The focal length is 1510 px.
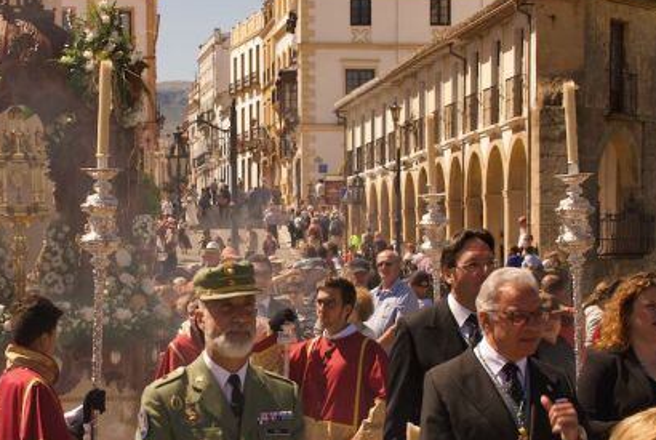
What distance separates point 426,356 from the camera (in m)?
6.84

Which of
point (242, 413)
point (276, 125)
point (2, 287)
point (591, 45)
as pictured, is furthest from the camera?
point (276, 125)

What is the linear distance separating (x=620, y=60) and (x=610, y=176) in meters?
3.47

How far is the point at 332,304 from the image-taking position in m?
8.45

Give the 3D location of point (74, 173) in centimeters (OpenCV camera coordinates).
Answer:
(-211, -39, 1248)

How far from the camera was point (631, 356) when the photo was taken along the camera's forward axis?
6.35m

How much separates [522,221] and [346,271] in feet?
52.3

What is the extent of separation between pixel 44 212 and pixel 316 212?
36.9 m

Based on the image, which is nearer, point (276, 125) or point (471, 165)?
point (471, 165)

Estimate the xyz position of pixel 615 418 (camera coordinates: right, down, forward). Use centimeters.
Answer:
(118, 82, 621)

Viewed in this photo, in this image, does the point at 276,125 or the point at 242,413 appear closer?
the point at 242,413

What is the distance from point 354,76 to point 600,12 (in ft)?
110

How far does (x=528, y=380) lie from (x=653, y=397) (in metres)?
1.01

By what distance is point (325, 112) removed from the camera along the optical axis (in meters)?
67.1

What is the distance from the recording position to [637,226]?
3532 cm

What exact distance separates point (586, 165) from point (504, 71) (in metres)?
3.77

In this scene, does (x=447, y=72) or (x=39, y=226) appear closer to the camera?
(x=39, y=226)

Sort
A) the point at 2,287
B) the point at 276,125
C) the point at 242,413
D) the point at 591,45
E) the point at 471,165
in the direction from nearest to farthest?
the point at 242,413 < the point at 2,287 < the point at 591,45 < the point at 471,165 < the point at 276,125

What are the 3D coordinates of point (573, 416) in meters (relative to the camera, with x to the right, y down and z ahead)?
(0.84, 0.68, 5.19)

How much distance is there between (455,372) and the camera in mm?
5439

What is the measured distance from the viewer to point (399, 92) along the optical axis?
164 ft

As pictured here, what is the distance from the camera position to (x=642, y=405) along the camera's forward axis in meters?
6.17

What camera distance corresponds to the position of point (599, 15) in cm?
3352
